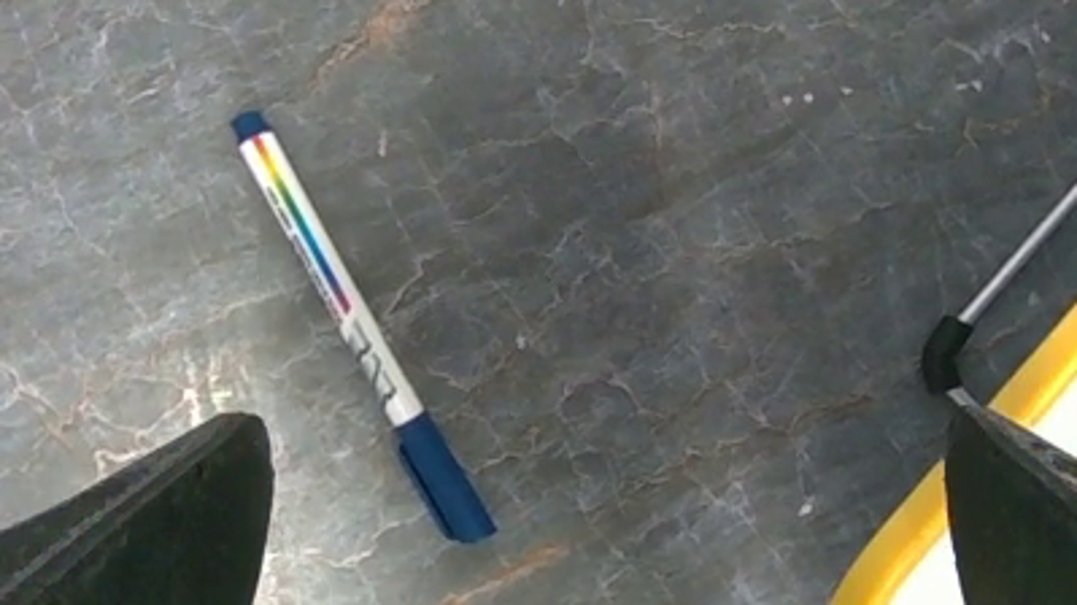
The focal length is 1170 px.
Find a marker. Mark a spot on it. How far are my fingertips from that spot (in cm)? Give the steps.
Where the fingertips would meet: pixel (602, 437), depth ≈ 14.9 cm
Marker: pixel (452, 501), depth ≈ 34.3 cm
Forward = object depth − fingertip depth = 34.3 − 14.9 = 19.4 cm
Right of the fingertips ≈ -4.7 cm
Down from the fingertips ≈ 4.3 cm
Straight-line distance = √(forward² + right² + down²) = √(19.4² + (-4.7)² + 4.3²) = 20.4 cm
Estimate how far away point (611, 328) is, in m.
0.363
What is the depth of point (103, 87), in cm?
33.2
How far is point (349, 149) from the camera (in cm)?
34.7
